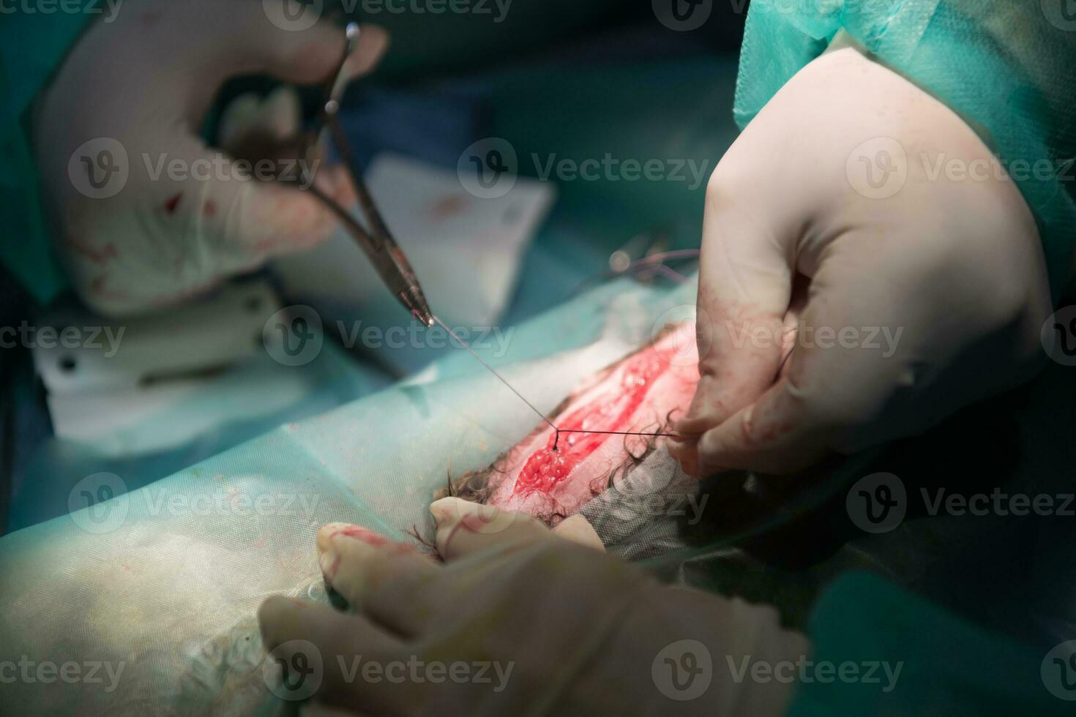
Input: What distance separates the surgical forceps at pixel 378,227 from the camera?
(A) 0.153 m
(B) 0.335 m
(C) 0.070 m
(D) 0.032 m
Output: B
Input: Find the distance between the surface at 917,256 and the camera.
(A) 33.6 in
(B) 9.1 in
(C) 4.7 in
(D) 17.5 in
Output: B
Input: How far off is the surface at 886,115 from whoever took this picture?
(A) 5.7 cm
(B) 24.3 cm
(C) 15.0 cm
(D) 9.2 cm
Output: B
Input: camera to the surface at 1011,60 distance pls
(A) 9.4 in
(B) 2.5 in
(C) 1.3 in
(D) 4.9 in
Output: A
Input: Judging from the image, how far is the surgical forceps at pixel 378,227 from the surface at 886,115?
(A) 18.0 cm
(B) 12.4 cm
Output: A
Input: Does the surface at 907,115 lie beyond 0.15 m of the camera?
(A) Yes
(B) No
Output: A
